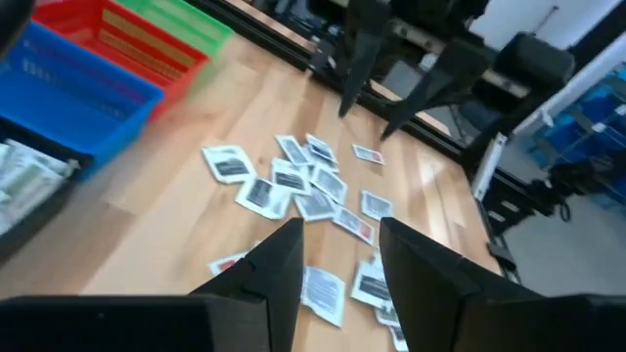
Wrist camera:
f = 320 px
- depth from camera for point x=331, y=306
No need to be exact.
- 31cm
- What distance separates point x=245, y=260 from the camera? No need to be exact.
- 7cm
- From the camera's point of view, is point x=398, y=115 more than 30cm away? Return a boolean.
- False
